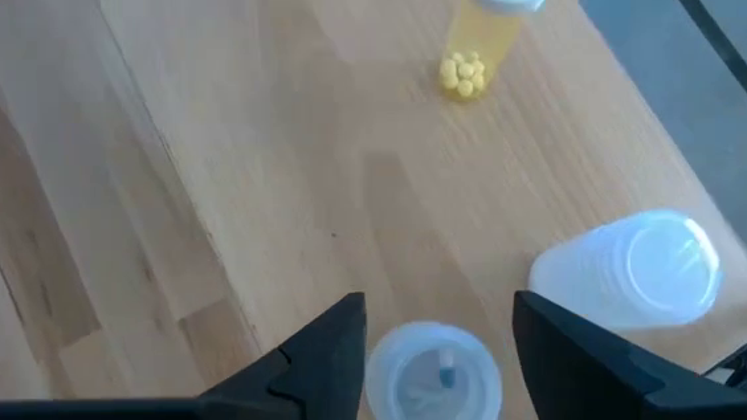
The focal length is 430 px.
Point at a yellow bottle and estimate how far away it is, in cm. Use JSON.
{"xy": [490, 15], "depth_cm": 13.4}
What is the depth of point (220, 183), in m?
0.168
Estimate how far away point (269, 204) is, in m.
0.168
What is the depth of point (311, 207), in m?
0.170
